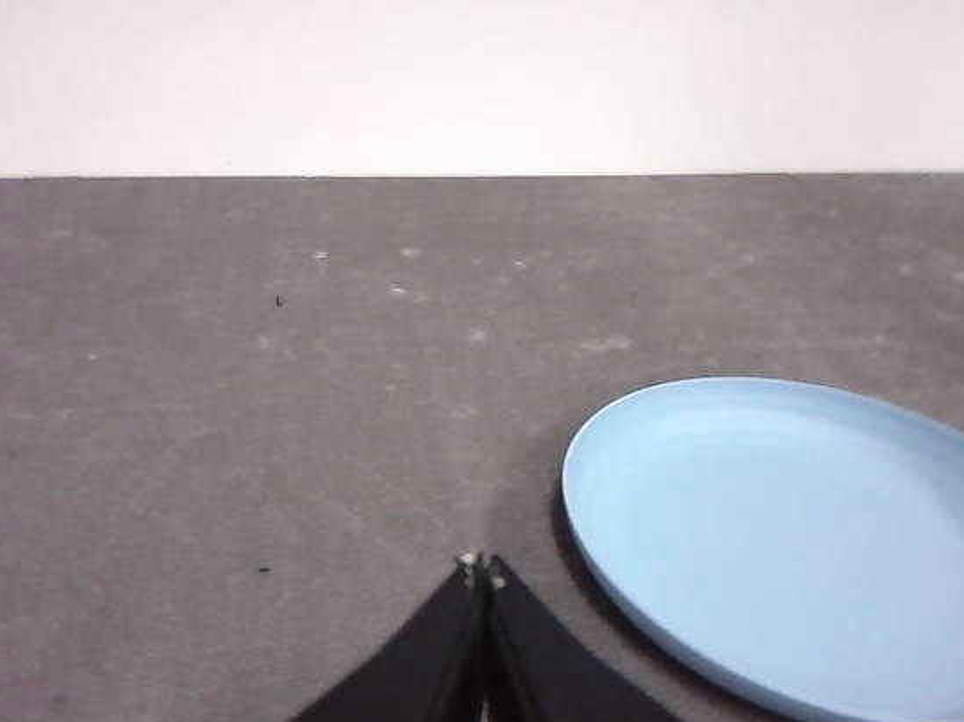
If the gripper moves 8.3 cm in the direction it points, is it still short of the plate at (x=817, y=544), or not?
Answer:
yes
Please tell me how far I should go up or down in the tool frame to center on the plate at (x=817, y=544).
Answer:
9.0 cm down
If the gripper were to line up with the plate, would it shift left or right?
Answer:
right
